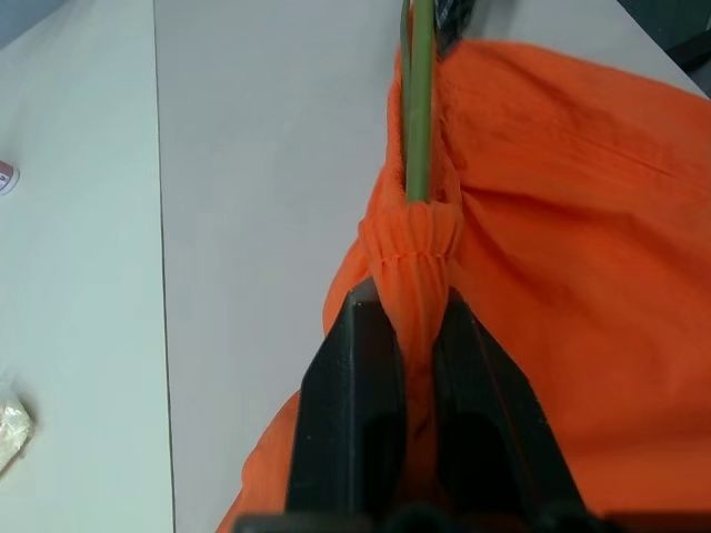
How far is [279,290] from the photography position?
29.9cm

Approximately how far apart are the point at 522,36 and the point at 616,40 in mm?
58

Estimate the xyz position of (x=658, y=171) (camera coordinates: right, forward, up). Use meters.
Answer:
(0.139, 0.199, 0.045)

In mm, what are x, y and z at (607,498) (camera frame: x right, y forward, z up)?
(94, 161, -85)

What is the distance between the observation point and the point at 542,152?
0.728 ft

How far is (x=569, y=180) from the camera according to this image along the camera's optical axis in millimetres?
212

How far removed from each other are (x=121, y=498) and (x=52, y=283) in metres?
0.225

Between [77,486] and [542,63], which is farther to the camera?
[77,486]

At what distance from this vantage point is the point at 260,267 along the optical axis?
0.314 meters

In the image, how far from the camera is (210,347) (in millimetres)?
310

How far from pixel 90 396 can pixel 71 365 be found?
4.1 centimetres

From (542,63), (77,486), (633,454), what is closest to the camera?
(633,454)

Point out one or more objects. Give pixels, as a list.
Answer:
- wire hanger [420, 112]

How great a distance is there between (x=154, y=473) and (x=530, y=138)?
31.2cm

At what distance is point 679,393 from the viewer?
0.168 m

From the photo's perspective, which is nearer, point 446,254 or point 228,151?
point 446,254

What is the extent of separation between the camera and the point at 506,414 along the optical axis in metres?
0.062

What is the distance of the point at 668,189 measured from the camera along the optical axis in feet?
0.643
